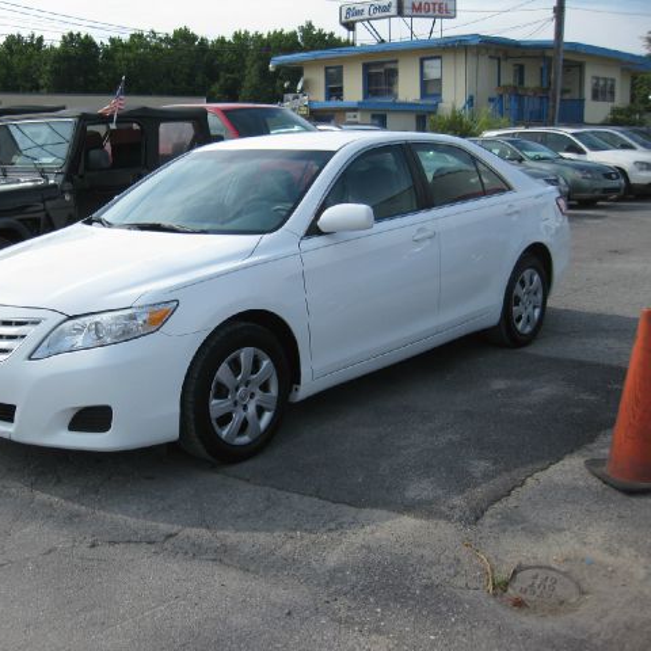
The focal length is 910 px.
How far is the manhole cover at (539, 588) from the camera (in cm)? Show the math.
Edges: (508, 581), (582, 597)
Actual span ≈ 29.0 cm
Span in pixels = √((582 − 508)² + (597 − 581)²) = 76 px
Depth = focal length × actual span ÷ span in pixels = 910 × 29.0 ÷ 76 = 347.2 cm
